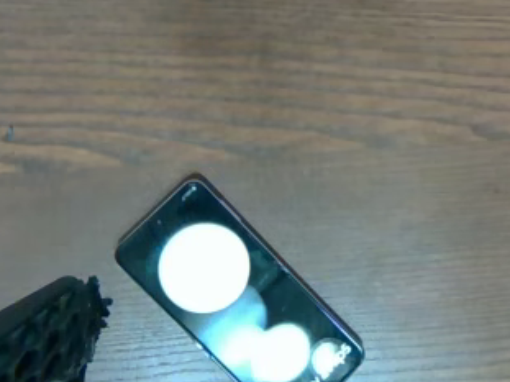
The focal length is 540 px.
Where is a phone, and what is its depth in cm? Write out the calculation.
Location: (192, 253)
Edges: (200, 345), (284, 262)
Size in pixels = √((284 − 200)² + (345 − 262)²) = 118 px
True size ≈ 7.2 cm
Depth = focal length × true size ÷ size in pixels = 540 × 7.2 ÷ 118 = 32.9 cm
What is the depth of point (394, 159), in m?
0.373
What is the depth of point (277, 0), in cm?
37.1
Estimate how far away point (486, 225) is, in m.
0.379
